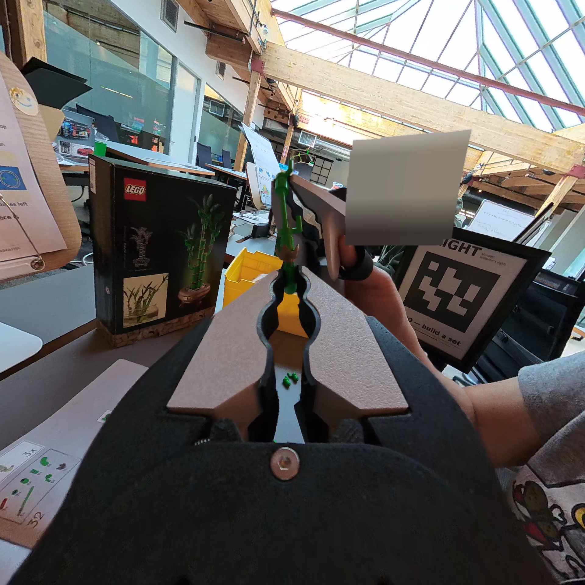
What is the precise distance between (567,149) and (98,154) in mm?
7508

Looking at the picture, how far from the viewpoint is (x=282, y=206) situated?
14.0 centimetres

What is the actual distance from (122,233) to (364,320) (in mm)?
336

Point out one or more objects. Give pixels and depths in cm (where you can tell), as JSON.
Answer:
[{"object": "yellow bin", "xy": [246, 275]}, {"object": "open instruction booklet", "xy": [47, 459], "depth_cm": 23.4}, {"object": "framed marker sign", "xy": [452, 294], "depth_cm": 57.8}, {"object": "tan collar", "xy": [287, 253], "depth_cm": 13.6}, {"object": "black set box", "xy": [158, 246], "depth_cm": 35.6}, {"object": "thin green stem", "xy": [286, 221], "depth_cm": 13.4}]

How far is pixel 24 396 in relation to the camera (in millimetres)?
281

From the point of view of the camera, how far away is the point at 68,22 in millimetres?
3171

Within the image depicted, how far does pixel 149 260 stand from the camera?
0.353m

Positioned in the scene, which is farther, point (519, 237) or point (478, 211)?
point (478, 211)

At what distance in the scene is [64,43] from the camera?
3.189m

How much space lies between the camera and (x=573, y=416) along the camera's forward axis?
0.268 m

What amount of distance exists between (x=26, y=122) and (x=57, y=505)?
0.392 meters

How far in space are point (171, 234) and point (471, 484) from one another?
15.78 inches

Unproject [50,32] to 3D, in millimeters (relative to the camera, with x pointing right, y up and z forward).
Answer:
(-2983, 3212, 3028)

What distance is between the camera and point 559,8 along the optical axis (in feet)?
13.271

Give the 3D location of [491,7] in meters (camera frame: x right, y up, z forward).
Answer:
(3.592, 5.163, 4.441)

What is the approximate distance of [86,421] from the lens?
0.911 feet

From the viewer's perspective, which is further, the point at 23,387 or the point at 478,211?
the point at 478,211

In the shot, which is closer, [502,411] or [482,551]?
[482,551]
